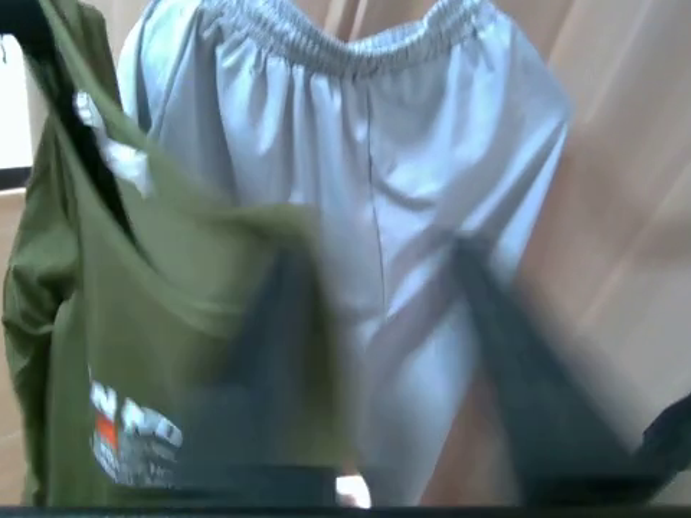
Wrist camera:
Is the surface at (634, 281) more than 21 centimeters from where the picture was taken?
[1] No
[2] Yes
2
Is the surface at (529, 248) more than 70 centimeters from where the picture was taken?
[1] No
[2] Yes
1
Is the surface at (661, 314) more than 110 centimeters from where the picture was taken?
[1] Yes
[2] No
2
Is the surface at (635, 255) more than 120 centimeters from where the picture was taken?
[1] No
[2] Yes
1
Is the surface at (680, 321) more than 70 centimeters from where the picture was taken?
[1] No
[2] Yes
1
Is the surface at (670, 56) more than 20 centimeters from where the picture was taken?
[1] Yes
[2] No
1
